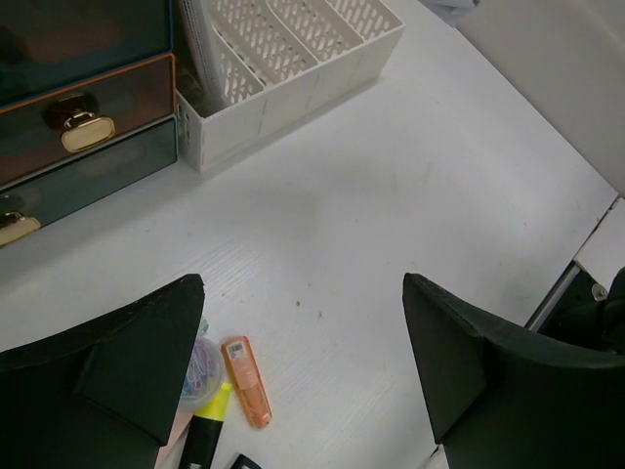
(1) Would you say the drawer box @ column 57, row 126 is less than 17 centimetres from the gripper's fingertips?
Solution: no
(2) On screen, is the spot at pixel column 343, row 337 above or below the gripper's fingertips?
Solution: below
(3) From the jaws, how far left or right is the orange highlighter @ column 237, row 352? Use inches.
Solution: left: 2.6 inches
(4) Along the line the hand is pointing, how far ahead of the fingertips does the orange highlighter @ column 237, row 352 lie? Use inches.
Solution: 2.5 inches
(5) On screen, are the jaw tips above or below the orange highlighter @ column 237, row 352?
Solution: above
